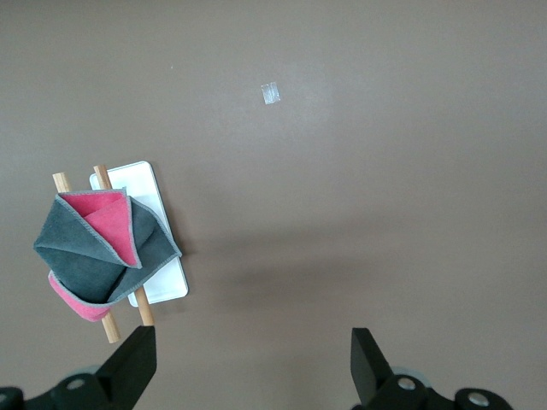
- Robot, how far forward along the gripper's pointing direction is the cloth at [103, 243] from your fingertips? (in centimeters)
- 24.1 cm
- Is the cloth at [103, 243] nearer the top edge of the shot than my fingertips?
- yes
